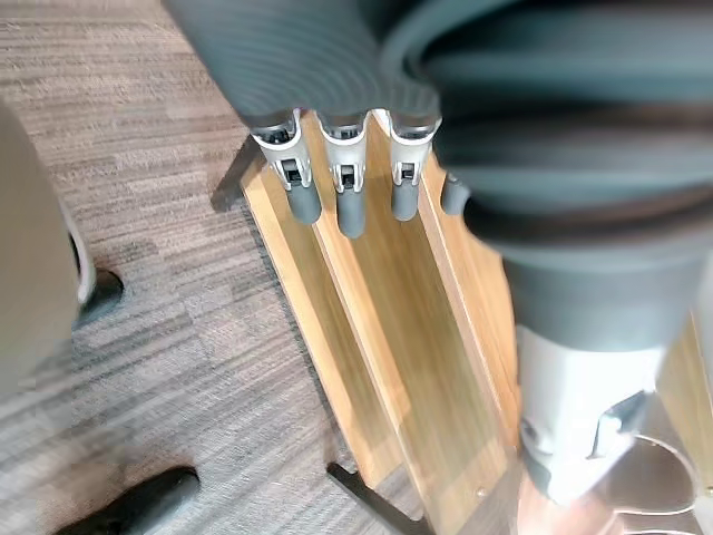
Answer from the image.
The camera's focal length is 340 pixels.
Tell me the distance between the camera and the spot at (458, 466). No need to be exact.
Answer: Approx. 41 cm.
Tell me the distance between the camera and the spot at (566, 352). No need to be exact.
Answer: Approx. 6 cm.
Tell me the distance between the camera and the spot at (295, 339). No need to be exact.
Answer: Approx. 60 cm.
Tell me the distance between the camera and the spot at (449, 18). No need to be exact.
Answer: Approx. 4 cm.
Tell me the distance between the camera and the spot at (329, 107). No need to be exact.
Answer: Approx. 8 cm.
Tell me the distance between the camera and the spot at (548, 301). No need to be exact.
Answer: Approx. 6 cm.
